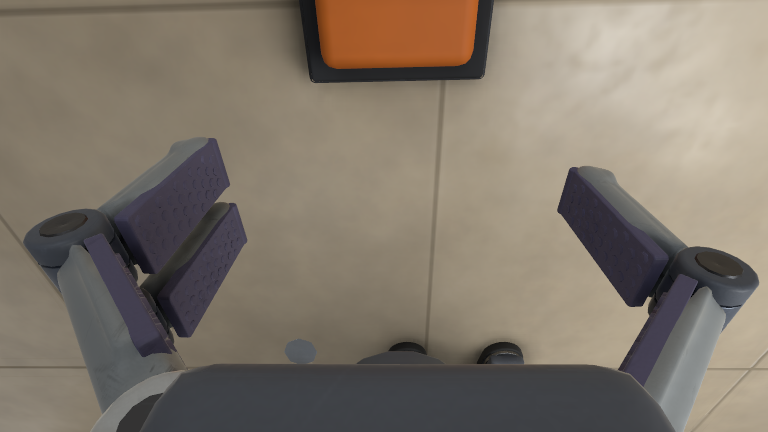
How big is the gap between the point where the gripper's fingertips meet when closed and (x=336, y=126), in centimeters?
30.3

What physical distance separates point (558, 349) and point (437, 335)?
221 millimetres

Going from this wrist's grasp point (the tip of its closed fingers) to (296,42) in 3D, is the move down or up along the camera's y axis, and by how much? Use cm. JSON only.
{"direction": "up", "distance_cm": 16.7}

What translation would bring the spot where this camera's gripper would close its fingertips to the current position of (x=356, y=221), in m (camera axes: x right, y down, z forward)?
(-0.042, 0.017, 0.357)

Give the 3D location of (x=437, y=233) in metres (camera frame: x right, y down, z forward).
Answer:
(0.074, 0.024, 0.499)

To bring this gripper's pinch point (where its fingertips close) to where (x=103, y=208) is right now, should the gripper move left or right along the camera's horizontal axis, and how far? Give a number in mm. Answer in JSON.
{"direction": "left", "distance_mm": 72}

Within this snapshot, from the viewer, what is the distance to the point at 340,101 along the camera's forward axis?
397mm

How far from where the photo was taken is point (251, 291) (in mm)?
572

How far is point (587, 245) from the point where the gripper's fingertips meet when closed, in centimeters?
6.6

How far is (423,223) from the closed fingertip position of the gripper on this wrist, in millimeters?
361

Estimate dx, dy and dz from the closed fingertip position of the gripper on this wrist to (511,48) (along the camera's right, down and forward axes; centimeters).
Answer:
(12.5, -16.0, 23.1)

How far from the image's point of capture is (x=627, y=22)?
1.143 ft

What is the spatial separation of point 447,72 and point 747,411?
97.2 centimetres

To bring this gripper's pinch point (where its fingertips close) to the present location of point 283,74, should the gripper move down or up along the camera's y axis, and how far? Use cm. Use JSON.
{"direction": "up", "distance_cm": 14.1}

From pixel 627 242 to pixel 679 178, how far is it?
1.514ft

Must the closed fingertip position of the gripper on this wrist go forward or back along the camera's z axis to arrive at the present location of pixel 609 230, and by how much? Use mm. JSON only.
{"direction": "back", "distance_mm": 29}

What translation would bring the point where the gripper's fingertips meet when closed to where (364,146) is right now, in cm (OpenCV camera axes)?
(-2.8, -7.3, 29.5)

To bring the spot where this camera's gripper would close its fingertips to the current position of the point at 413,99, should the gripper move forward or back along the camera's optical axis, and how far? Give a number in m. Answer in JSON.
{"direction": "forward", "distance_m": 0.262}

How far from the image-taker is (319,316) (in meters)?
0.603

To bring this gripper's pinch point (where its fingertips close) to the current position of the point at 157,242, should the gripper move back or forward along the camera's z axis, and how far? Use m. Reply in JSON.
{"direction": "back", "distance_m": 0.040}
